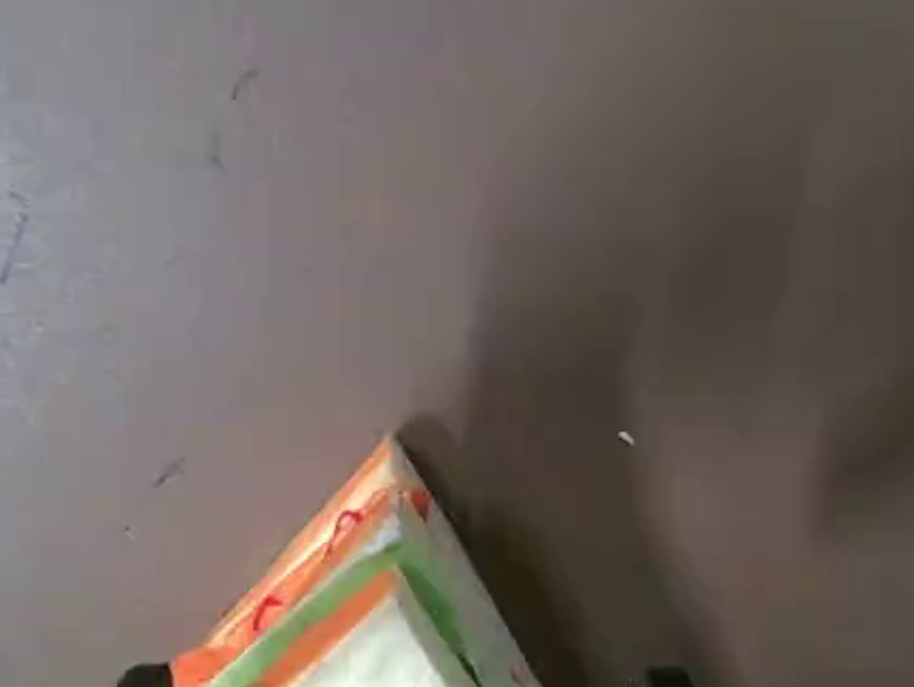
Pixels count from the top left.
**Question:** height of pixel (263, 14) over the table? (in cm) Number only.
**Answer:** 0.0

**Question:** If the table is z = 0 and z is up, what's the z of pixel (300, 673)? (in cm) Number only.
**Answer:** 4.5

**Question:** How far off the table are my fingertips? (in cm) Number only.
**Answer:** 4.1

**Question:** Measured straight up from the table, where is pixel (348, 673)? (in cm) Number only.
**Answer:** 4.6

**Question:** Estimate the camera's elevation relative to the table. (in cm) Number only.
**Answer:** 15.4

